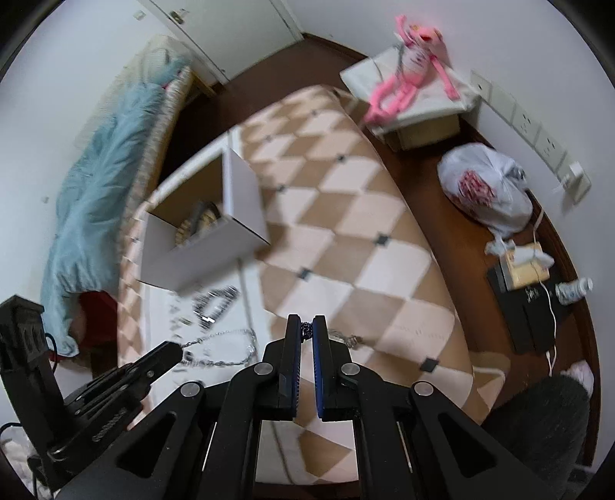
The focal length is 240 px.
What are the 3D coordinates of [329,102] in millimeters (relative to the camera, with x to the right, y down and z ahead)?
(39, -257, 319)

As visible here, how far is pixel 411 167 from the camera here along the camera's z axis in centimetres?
69.3

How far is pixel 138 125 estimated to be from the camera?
27.04 inches

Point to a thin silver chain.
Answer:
(231,346)

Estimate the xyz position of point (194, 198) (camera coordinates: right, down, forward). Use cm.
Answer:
(-16.7, -9.6, 32.1)

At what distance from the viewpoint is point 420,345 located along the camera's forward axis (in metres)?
0.172

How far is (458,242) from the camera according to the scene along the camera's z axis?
566 mm

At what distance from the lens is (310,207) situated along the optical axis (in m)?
0.264

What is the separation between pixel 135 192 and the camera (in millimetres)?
617

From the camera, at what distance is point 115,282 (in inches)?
18.11

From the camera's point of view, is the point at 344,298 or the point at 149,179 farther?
the point at 149,179

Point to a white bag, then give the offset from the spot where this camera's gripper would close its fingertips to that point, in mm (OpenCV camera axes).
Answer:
[488,189], offset (422, -204, 278)

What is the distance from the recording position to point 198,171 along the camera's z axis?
280mm

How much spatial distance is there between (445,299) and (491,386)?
12.9 centimetres

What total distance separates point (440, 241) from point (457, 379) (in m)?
0.533

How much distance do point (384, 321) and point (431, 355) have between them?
5.2 cm

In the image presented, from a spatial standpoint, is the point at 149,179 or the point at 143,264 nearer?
the point at 143,264

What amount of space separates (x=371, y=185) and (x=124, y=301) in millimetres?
516

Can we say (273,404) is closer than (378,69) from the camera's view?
Yes
